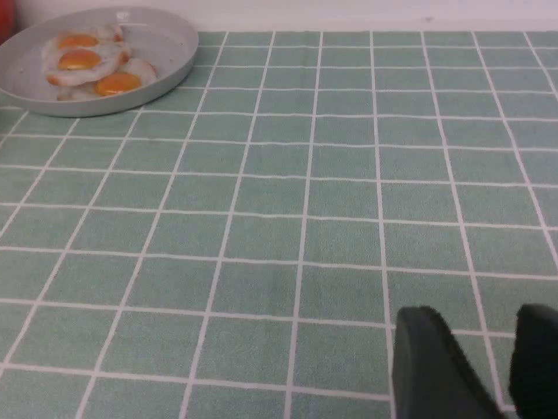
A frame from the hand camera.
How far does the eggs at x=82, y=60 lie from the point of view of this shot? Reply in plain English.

It's 47.2 cm away.

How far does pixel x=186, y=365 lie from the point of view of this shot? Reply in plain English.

26.4 cm.

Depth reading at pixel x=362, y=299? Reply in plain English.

29.2 cm.

